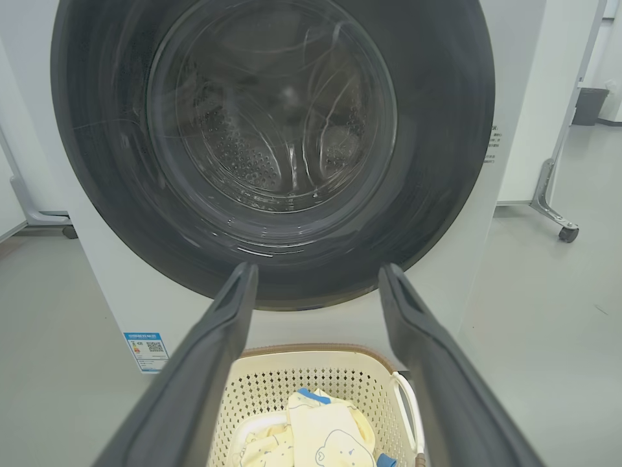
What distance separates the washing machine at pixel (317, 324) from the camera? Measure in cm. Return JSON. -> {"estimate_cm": 53.5}
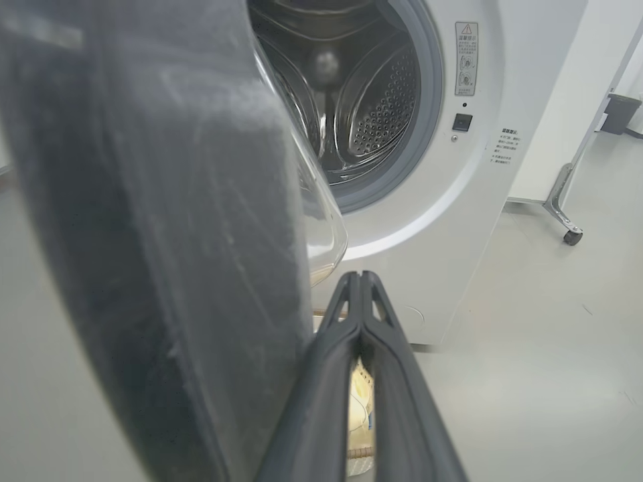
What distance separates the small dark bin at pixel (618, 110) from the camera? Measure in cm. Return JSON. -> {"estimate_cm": 258.3}
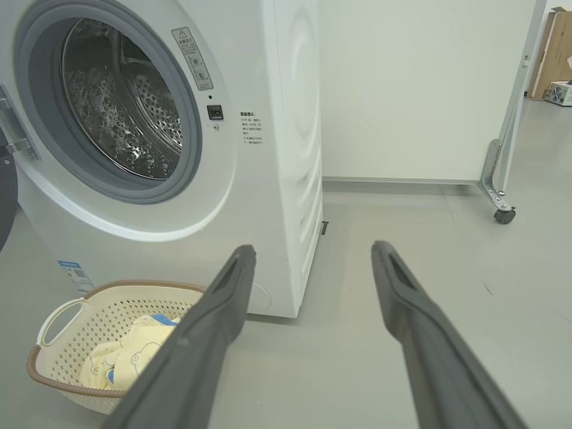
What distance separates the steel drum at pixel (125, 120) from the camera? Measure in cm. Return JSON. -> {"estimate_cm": 70.9}
